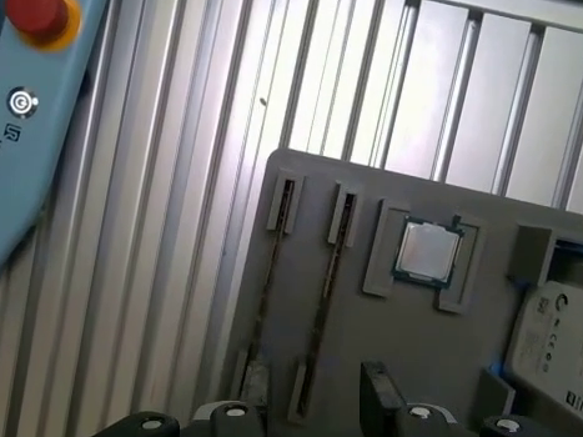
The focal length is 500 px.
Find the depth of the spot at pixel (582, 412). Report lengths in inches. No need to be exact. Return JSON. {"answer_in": 9}
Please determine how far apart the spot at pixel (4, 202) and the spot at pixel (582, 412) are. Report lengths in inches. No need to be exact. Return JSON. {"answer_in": 13}
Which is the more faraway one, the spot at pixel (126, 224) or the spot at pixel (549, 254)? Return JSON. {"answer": "spot at pixel (126, 224)"}
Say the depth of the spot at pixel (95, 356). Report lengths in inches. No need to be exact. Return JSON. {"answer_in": 12}
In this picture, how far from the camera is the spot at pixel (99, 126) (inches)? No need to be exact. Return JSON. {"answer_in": 12}
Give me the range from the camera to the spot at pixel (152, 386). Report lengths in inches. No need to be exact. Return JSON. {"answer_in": 12}
